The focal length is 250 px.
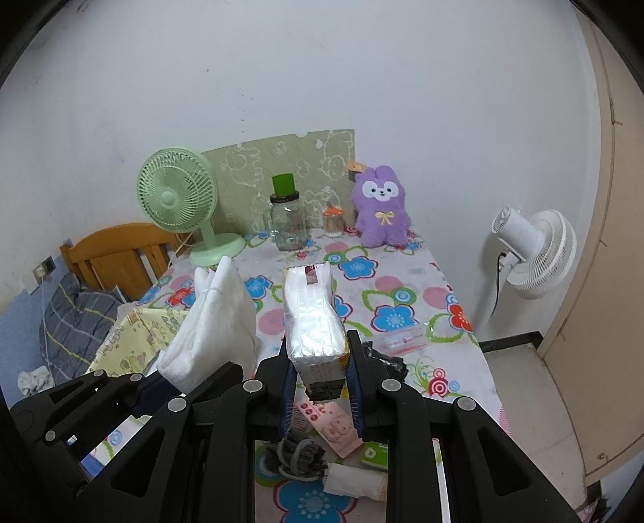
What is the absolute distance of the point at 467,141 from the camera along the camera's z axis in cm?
55.0

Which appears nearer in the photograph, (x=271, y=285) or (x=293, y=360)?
(x=293, y=360)

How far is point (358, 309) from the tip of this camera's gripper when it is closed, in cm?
29.5

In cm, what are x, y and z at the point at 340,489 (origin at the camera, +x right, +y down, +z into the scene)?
(2.0, 20.5, 17.2)

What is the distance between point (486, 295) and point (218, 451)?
1.056 meters

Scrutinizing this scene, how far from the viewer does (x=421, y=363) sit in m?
0.307

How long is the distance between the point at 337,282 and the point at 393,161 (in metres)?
0.393

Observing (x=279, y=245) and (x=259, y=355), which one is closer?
(x=259, y=355)

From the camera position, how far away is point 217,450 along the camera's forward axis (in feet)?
0.161

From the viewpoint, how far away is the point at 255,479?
196 mm

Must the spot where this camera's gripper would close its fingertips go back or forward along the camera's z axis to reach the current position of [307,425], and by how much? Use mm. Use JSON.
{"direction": "forward", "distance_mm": 125}

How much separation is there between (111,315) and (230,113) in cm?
89.5

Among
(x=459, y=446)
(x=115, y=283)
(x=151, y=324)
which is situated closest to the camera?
(x=459, y=446)

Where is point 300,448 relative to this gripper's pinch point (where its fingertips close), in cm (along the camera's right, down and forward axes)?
(-2.0, 13.1, 6.9)

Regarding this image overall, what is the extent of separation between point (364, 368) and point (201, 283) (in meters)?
0.109

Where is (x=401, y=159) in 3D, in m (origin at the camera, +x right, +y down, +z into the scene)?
(0.226, -0.324, 0.610)

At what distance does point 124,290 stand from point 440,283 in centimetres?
123.9

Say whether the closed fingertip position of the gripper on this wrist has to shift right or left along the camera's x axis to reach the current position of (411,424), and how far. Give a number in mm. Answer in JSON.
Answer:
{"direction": "right", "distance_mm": 25}

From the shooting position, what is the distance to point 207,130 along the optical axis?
58.2cm

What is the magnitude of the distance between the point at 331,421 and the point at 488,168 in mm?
783

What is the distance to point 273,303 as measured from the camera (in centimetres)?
45.6

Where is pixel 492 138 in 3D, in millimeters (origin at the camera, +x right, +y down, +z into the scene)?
(522, -414, 527)

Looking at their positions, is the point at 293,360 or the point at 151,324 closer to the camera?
the point at 293,360

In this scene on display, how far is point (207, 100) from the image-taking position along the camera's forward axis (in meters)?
0.528

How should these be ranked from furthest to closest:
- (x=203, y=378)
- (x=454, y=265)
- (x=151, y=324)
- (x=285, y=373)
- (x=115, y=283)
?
(x=115, y=283), (x=454, y=265), (x=151, y=324), (x=203, y=378), (x=285, y=373)

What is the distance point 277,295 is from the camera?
0.472 metres

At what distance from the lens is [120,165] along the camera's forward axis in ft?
2.031
